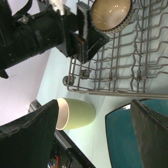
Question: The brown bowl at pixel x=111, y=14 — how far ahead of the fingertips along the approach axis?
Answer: 0.329 m

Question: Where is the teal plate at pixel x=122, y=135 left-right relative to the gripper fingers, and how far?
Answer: right by 0.064 m

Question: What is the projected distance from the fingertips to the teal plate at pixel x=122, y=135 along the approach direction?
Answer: 0.047 m

